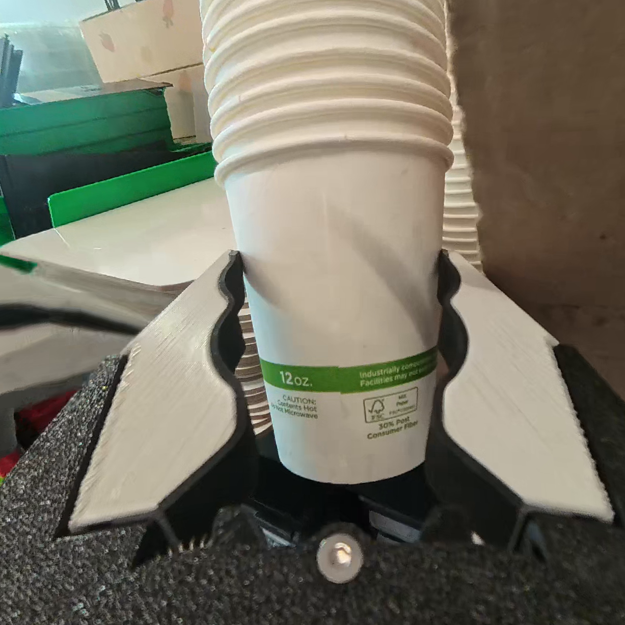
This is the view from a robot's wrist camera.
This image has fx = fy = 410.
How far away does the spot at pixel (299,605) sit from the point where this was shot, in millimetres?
49 millimetres
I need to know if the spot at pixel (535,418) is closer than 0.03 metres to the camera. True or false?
False
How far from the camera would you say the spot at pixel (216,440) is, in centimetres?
7.3 centimetres
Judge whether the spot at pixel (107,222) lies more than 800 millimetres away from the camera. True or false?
False
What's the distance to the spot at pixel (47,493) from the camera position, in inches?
2.7 inches
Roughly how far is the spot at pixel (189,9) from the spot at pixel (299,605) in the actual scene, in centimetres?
76.6 centimetres
